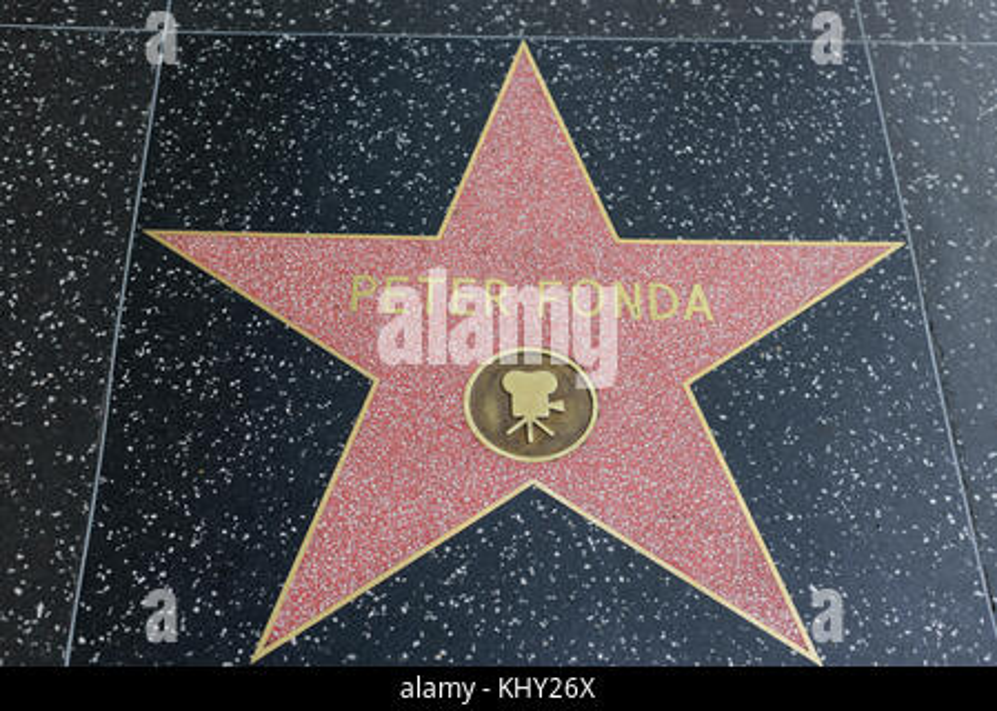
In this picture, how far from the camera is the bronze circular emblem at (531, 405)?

Approx. 158 centimeters.

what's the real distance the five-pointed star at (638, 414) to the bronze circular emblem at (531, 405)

Approx. 12 centimeters.

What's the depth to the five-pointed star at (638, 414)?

Approx. 158 centimeters.

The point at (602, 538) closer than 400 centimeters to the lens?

Yes.

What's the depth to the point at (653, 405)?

Approx. 158 centimeters.

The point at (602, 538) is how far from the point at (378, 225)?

Approx. 46 centimeters.

